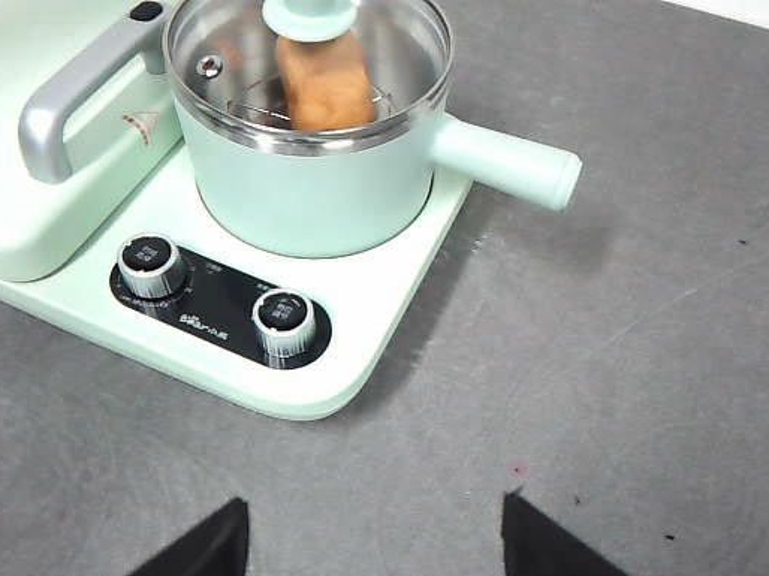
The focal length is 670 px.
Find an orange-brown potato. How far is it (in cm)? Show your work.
Location: (326, 83)
Edge pixels: (285, 86), (366, 75)
Span in pixels = sqrt((366 - 285)^2 + (86 - 75)^2) = 82 px
True span ≈ 4.5 cm
Distance from the camera = focal length * true span / span in pixels = 670 * 4.5 / 82 = 36.8 cm
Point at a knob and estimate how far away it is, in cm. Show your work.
Location: (150, 262)
Edge pixels: (142, 237), (162, 296)
Span in pixels = sqrt((162 - 142)^2 + (296 - 237)^2) = 62 px
True span ≈ 3.6 cm
Distance from the camera = focal length * true span / span in pixels = 670 * 3.6 / 62 = 38.9 cm
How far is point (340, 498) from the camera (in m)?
0.38
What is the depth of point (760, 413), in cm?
42.2
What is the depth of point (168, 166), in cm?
43.5
